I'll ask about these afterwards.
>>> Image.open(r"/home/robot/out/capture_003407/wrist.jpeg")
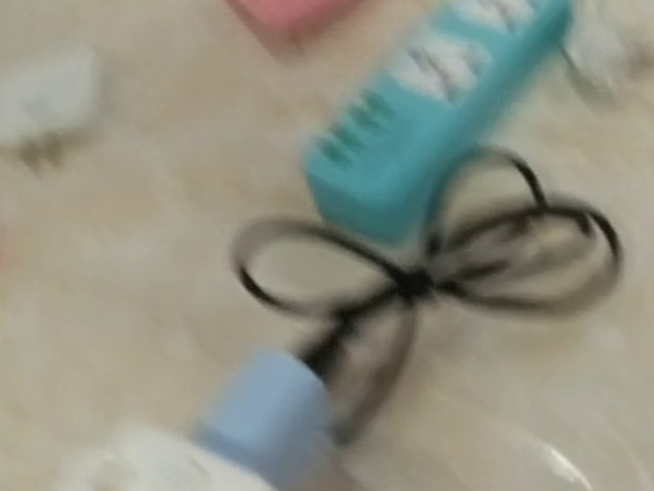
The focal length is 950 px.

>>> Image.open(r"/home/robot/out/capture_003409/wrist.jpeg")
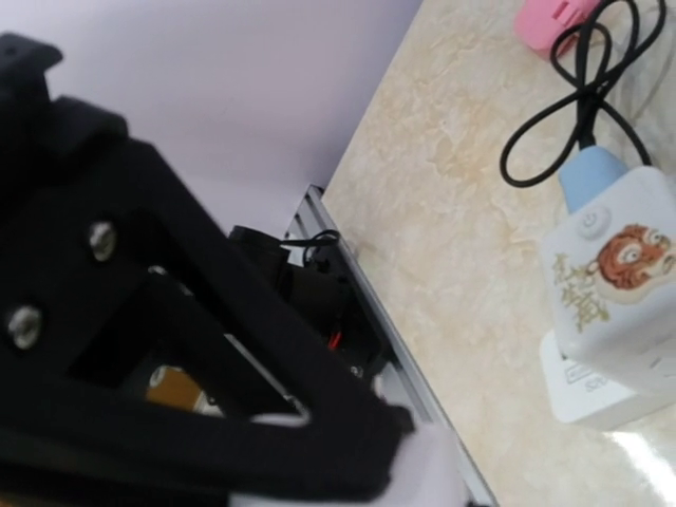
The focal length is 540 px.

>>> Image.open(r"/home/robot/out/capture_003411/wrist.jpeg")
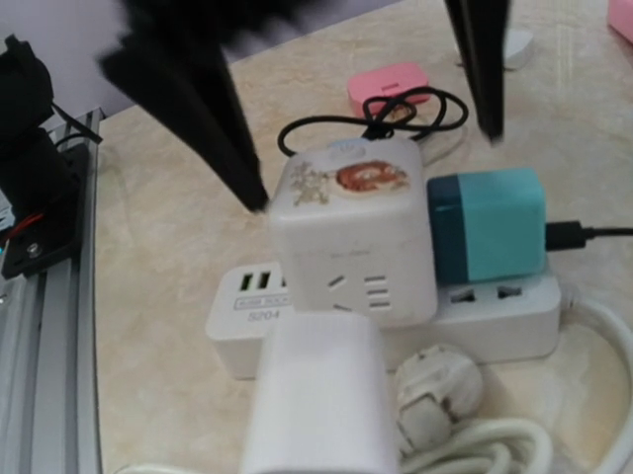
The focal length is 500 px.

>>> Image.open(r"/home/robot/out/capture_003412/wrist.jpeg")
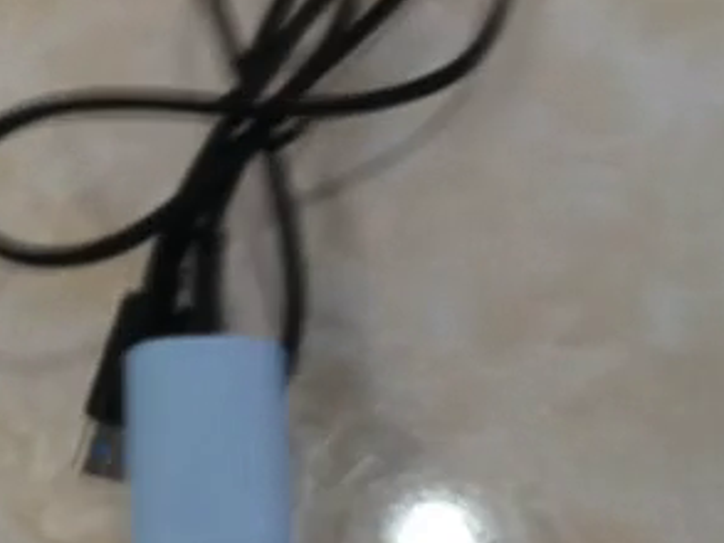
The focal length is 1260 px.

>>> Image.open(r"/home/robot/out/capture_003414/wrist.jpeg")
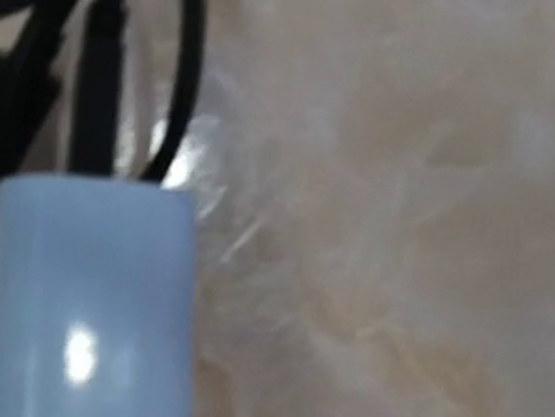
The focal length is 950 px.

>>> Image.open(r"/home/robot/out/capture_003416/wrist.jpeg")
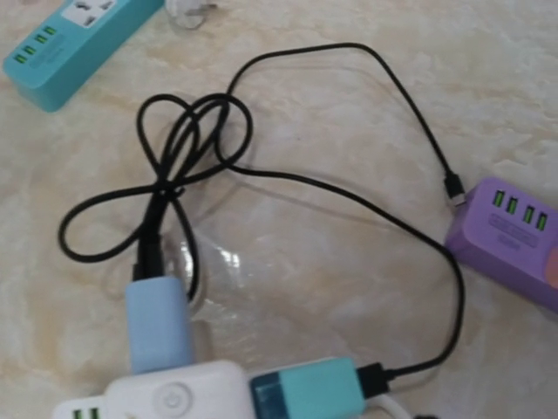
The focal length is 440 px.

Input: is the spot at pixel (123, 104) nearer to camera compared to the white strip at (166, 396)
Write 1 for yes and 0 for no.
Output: 0
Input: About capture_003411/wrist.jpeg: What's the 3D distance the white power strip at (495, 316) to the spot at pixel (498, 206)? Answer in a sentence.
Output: The spot at pixel (498, 206) lies at a distance from the white power strip at (495, 316) of about 1.8 in.
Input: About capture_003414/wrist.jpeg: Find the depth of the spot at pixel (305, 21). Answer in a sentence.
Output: The scene depth at the spot at pixel (305, 21) is 7.9 in.
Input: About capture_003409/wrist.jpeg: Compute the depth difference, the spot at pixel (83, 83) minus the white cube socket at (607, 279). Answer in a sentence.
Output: Measured from the camera, the spot at pixel (83, 83) sits behind the white cube socket at (607, 279) by 15.3 in.
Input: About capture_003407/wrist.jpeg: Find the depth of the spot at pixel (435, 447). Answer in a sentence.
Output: The z-distance from the camera to the spot at pixel (435, 447) is 13.4 in.
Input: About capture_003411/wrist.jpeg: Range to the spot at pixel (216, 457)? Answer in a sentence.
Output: The z-distance from the camera to the spot at pixel (216, 457) is 8.4 in.
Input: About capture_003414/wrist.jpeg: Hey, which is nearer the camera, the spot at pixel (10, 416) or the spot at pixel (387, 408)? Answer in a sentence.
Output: Of the spot at pixel (10, 416) and the spot at pixel (387, 408), nearest the camera position is the spot at pixel (10, 416).
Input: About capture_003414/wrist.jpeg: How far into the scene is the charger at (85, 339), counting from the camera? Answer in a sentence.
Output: Along the camera's viewing axis, the charger at (85, 339) is 4.6 in out.
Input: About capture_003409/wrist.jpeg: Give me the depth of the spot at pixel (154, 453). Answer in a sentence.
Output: The spot at pixel (154, 453) has a depth from the camera of 2.7 in.
